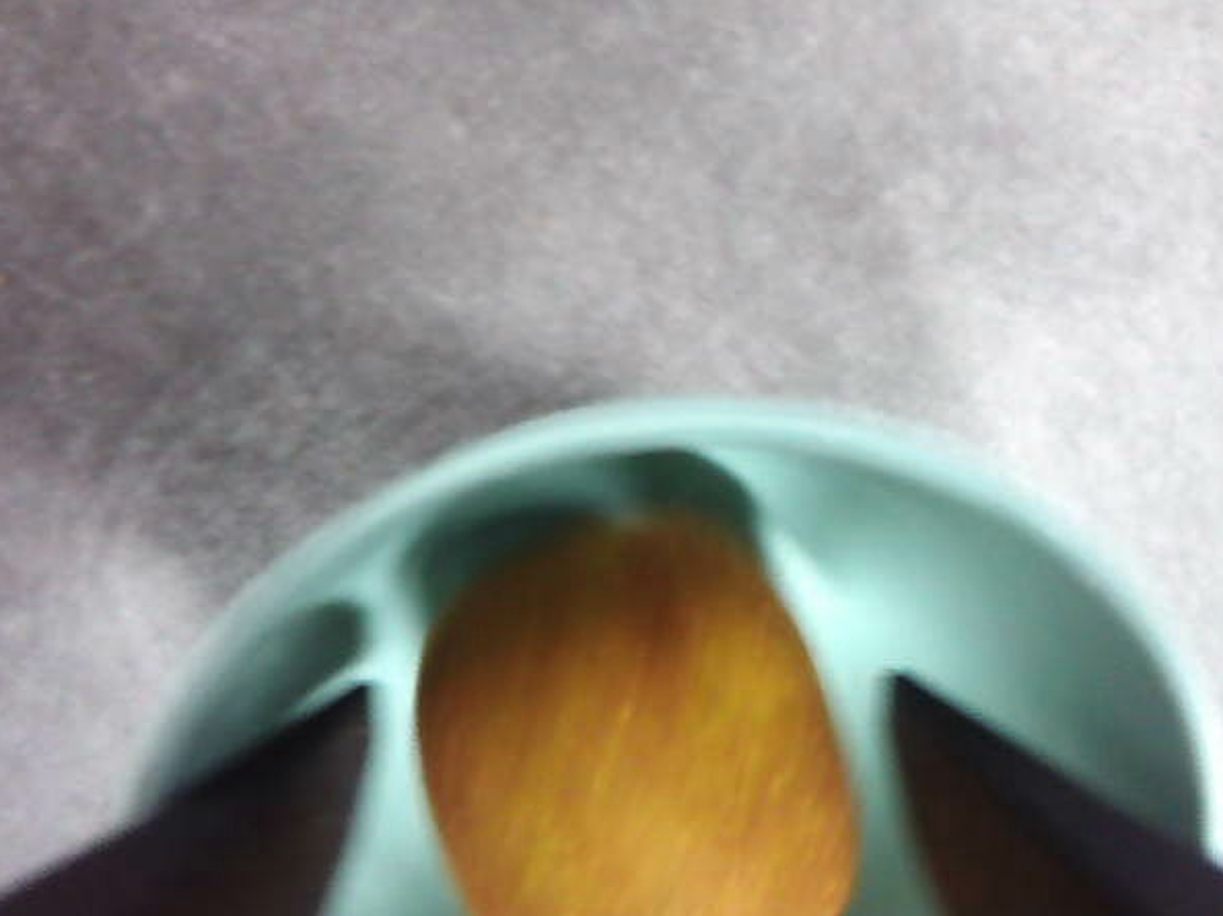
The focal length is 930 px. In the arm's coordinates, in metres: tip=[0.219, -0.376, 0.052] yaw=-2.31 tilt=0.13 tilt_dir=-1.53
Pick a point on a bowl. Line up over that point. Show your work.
Bowl: pixel (785, 423)
Spot straight below the gripper: (643, 700)
Offset right in the image ≈ 0.025 m
Offset up in the image ≈ 0.031 m
Image right, in the arm's axes = (cos(yaw), sin(yaw)) = (cos(-2.31), sin(-2.31)) = (-0.674, -0.739)
Image up, in the arm's axes = (-sin(yaw), cos(yaw)) = (0.739, -0.674)
Move = offset right * image right + offset up * image up = 0.025 * (-0.674, -0.739) + 0.031 * (0.739, -0.674) = (0.006, -0.039) m
Goal = tip + move = (0.219, -0.376) + (0.006, -0.039) = (0.225, -0.415) m
Length of the move = sqrt(0.006^2 + (-0.039)^2) = 0.039 m
Lined up before moving (within 0.02 m)? 0.039 >= 0.02, so no
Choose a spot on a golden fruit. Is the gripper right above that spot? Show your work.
Golden fruit: pixel (639, 746)
Spot straight below the gripper: (643, 700)
Offset right in the image ≈ -0.003 m
Offset up in the image ≈ 0.006 m, after correcting for the viewing angle (in raw pixels, the point is below the landing spot)
Image right, in the arm's axes = (cos(yaw), sin(yaw)) = (cos(-2.31), sin(-2.31)) = (-0.674, -0.739)
Image up, in the arm's axes = (-sin(yaw), cos(yaw)) = (0.739, -0.674)
Move = offset right * image right + offset up * image up = -0.003 * (-0.674, -0.739) + 0.006 * (0.739, -0.674) = (0.006, -0.002) m
Goal = tip + move = (0.219, -0.376) + (0.006, -0.002) = (0.225, -0.378) m
Length of the move = sqrt(0.006^2 + (-0.002)^2) = 0.006 m
Lined up (within 0.02 m)? 0.006 < 0.02, so yes
